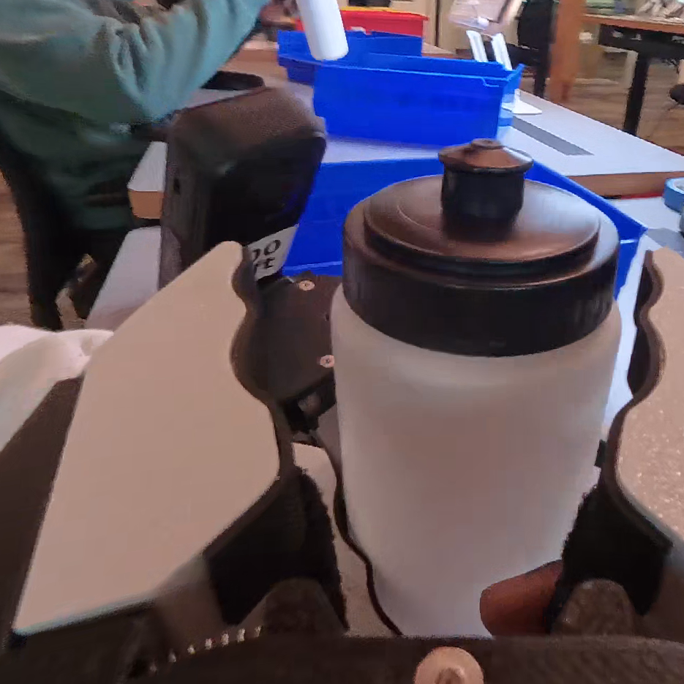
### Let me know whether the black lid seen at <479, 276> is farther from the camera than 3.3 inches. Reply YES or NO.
YES

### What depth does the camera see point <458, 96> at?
About 31.0 inches from the camera.

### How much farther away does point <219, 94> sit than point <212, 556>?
The gap is 46.4 inches.

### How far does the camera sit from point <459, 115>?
Roughly 31.7 inches from the viewpoint.

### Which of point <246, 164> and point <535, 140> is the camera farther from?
It's point <535, 140>.

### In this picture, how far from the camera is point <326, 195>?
21.3 inches from the camera.

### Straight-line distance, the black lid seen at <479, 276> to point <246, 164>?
About 3.4 inches, straight-line.

